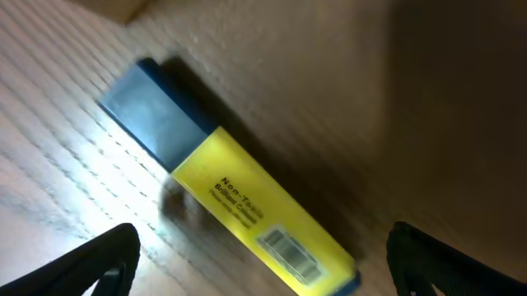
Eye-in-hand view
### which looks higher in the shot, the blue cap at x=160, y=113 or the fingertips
The blue cap at x=160, y=113 is higher in the shot.

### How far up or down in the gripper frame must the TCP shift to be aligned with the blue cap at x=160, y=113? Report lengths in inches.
The gripper should go 1.8 inches up.

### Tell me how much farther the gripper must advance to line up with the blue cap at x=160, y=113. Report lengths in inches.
Something like 0.5 inches.

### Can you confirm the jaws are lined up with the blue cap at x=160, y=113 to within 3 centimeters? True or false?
false

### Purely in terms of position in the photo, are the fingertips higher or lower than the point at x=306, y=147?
The fingertips are lower in the photo.

